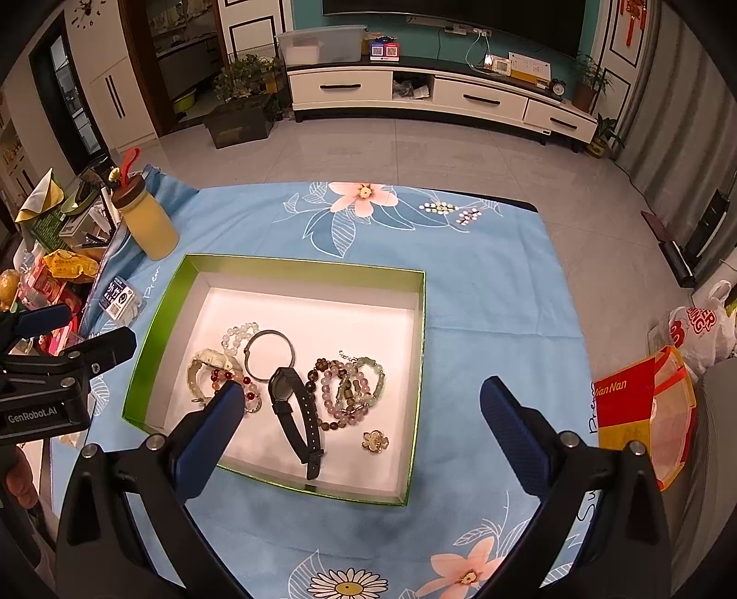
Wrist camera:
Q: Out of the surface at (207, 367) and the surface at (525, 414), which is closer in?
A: The surface at (525, 414)
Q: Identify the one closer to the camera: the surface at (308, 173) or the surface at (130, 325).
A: The surface at (130, 325)
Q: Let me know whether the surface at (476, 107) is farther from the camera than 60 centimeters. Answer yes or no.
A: Yes
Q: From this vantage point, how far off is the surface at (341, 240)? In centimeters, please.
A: 38.7 centimeters
